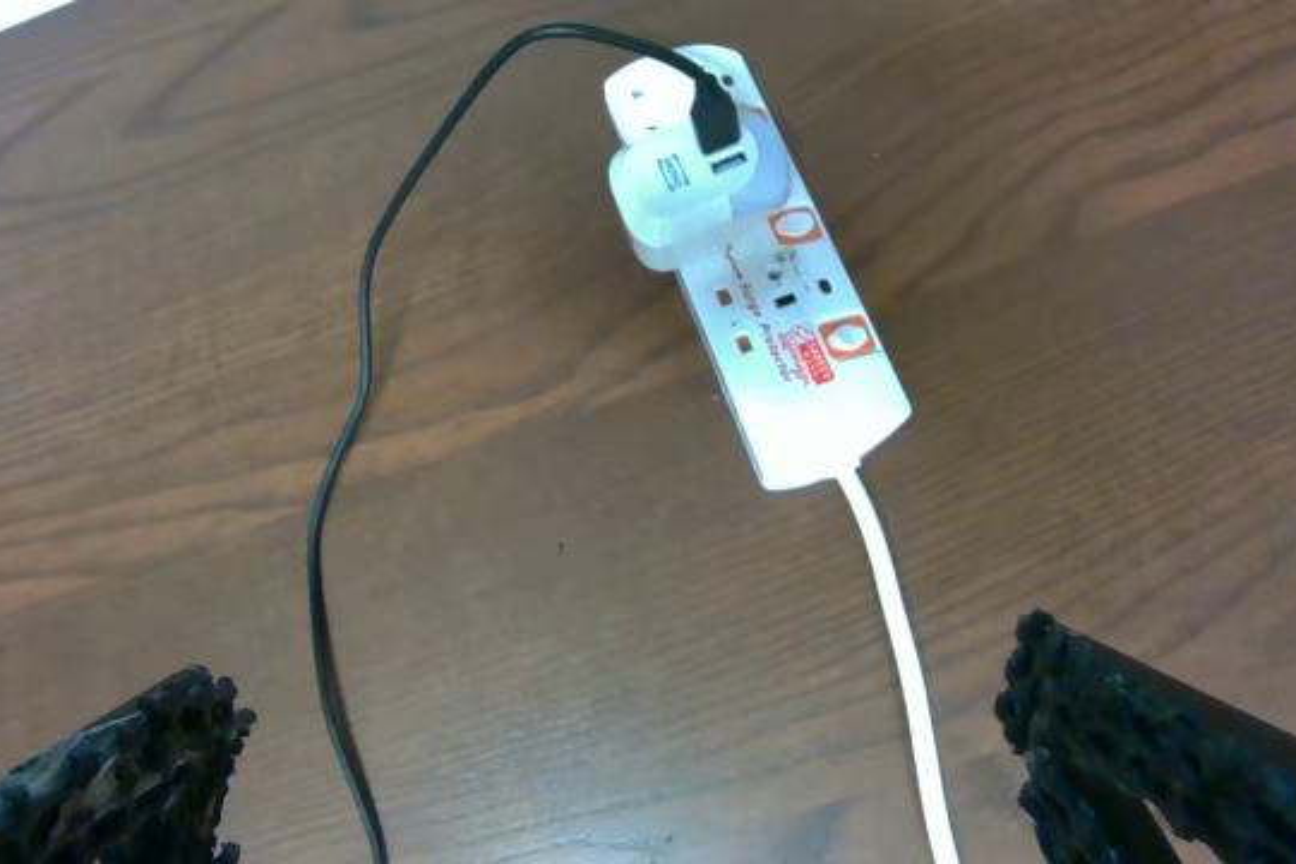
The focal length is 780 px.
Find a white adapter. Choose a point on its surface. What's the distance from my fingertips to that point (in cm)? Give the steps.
Where the fingertips would meet: pixel (586, 714), depth ≈ 9.5 cm
White adapter: pixel (721, 214), depth ≈ 30.6 cm
Forward = object depth − fingertip depth = 30.6 − 9.5 = 21.1 cm
Right of the fingertips ≈ 5.2 cm
Down from the fingertips ≈ -11.9 cm
Distance = √(forward² + right² + down²) = √(21.1² + 5.2² + (-11.9)²) = 24.8 cm
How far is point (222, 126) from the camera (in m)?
0.42
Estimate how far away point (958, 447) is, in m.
0.32
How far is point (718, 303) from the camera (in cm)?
32.6
